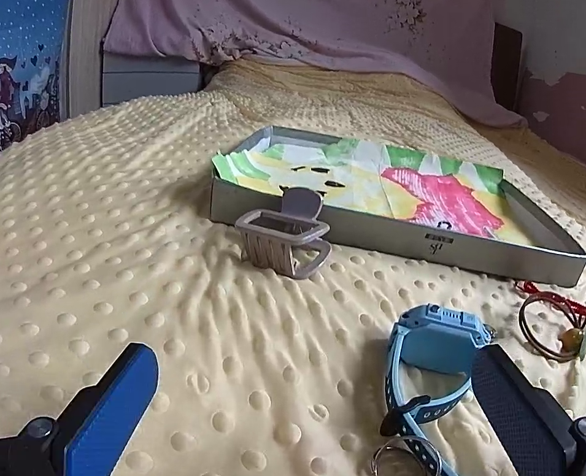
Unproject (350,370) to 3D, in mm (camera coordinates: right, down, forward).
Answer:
(29, 69, 187)

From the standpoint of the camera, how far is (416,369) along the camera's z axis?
0.195 metres

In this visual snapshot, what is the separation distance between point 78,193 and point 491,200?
48.1 centimetres

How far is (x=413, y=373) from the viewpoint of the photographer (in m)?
0.191

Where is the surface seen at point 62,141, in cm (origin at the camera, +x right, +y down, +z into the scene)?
(-27.5, -11.4, 37.8)

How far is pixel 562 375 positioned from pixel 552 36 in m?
1.862

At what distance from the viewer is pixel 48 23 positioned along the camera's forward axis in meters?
0.785

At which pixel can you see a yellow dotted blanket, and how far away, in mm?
[88,303], 185 mm

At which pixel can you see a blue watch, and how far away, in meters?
(429, 365), 0.192 meters

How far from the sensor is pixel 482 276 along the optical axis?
0.288m

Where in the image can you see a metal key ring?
[405,467]

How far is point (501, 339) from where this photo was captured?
0.213 meters

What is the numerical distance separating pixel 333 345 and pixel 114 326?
0.117m

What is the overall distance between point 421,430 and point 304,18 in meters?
1.598

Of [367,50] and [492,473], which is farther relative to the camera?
[367,50]

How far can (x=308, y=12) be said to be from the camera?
4.609 ft

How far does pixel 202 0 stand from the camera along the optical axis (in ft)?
4.166

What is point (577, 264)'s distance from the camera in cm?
27.1

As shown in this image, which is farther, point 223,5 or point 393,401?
point 223,5

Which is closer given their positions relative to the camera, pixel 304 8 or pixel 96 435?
pixel 96 435
